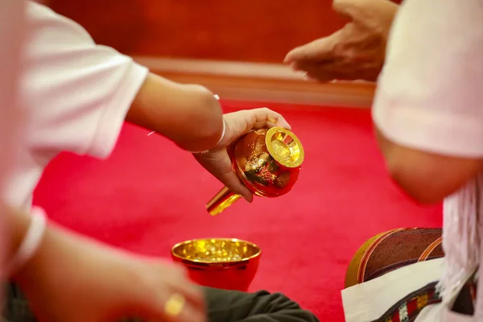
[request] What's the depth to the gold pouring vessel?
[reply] 0.971 m.
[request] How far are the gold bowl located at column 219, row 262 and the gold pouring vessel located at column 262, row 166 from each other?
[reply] 0.156 m.
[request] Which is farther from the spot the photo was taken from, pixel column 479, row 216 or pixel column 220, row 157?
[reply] Pixel column 220, row 157.
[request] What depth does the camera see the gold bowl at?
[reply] 1.075 m.
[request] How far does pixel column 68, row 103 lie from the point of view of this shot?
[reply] 0.767 m.
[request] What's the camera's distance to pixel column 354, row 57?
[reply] 0.830 m.
